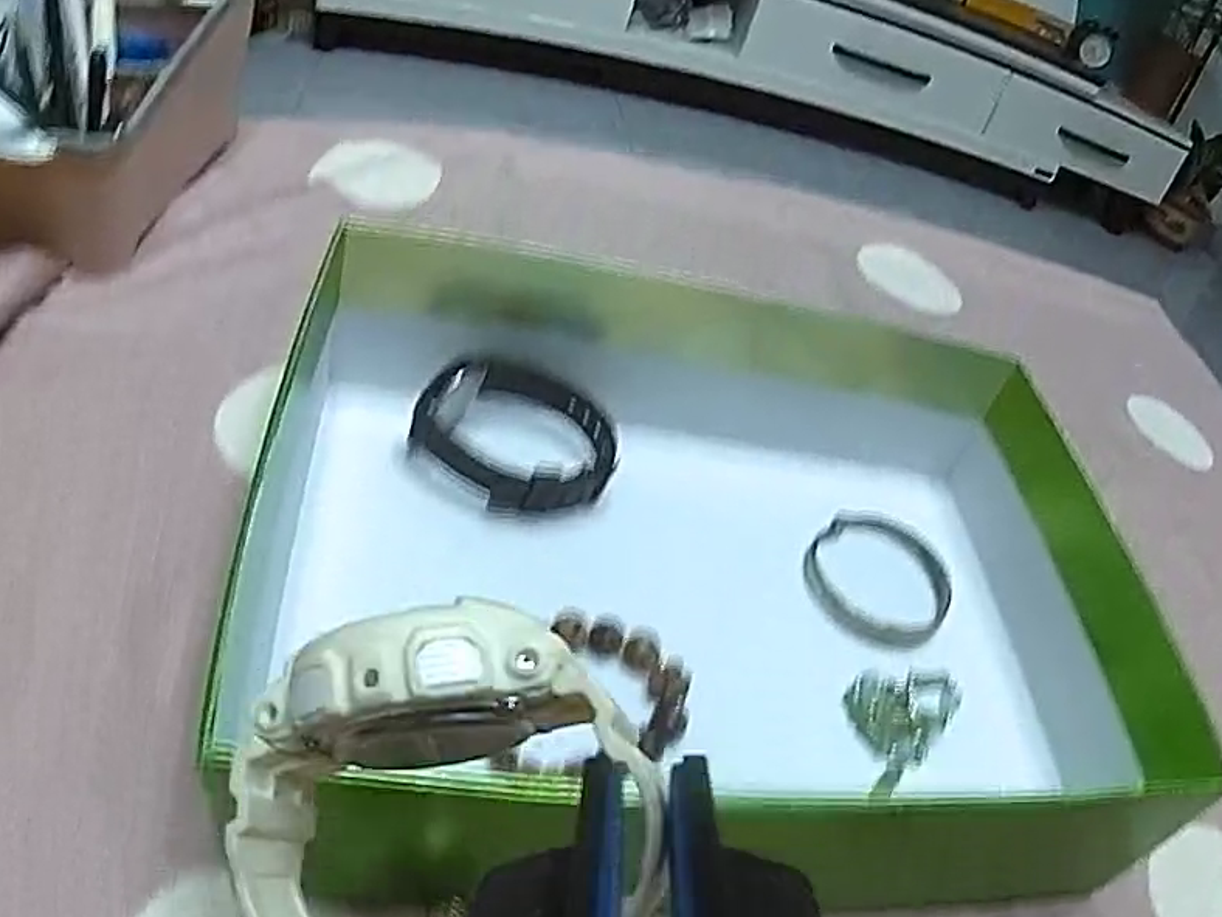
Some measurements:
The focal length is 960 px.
Consider two claims. First: the cream watch near (427, 686) is farther from the lens than the black watch near (548, 491). Second: the black watch near (548, 491) is farther from the lens than the cream watch near (427, 686). Which one is correct, the first claim or the second claim? the second claim
Which direction, right or left, would you tug the green box near (410, 841) to get it nearer the middle of the image? right
After turning the picture upside down, would the cream watch near (427, 686) end up nearer the bottom edge than the black watch near (548, 491)? no
To keep the part of the green box near (410, 841) in view, which half of the photo should you cover, the right or left? right
Considering only the cream watch near (427, 686) and the black watch near (548, 491), is the black watch near (548, 491) in the foreground or the background? the background
